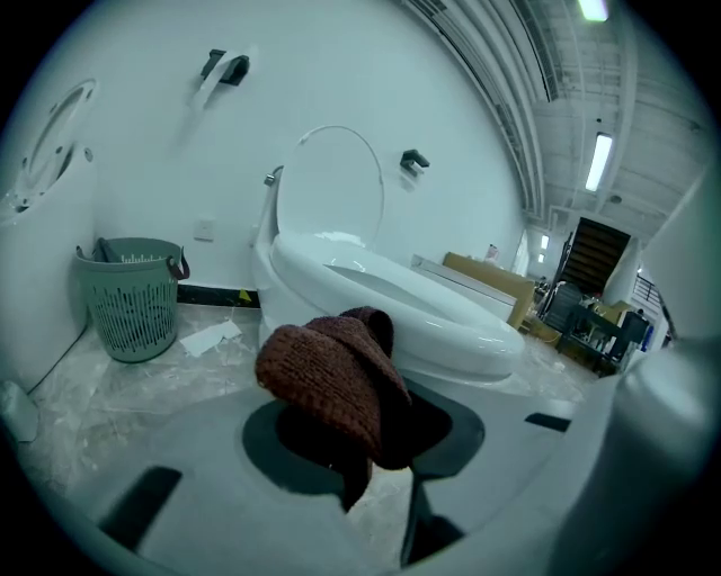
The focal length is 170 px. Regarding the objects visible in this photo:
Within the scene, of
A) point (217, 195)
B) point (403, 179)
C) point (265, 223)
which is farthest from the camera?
point (403, 179)

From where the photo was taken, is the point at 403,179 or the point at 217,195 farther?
the point at 403,179

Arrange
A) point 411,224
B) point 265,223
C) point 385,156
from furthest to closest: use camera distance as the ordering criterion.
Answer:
point 411,224
point 385,156
point 265,223

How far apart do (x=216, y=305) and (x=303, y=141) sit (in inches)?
31.47

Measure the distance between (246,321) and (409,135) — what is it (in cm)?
144.4

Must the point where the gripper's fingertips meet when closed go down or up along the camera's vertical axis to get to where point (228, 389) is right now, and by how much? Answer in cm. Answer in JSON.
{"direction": "down", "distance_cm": 23.6}

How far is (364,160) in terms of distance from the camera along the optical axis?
1.667ft

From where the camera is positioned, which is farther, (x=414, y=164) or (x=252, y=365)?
(x=414, y=164)

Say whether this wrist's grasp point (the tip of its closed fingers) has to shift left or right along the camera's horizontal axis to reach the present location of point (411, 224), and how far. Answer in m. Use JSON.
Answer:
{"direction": "right", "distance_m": 0.375}

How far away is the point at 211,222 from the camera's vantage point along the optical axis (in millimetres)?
562

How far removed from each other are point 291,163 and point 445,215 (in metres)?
1.383

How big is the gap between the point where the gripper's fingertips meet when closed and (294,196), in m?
0.460

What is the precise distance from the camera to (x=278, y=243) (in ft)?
0.650

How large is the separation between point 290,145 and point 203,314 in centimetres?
84.9

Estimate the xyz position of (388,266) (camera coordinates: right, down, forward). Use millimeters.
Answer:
(74, -55, 434)

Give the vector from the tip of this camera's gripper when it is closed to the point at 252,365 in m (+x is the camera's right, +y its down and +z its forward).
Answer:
(-0.362, 0.207, 0.371)

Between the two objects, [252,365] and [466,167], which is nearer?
[252,365]

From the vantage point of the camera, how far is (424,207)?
1.177 metres

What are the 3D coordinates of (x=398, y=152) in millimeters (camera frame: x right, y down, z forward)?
(243, -849, 889)

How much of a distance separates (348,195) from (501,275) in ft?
4.388

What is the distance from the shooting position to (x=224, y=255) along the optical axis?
646 millimetres

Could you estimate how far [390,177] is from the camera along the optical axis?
3.068ft

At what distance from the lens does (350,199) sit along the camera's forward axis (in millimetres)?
510

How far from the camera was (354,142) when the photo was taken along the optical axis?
0.474 meters

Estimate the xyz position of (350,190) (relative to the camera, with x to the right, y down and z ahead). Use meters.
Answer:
(-0.028, -0.311, 0.503)

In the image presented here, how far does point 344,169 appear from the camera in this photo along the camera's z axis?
0.476m

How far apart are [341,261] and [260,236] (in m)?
0.222
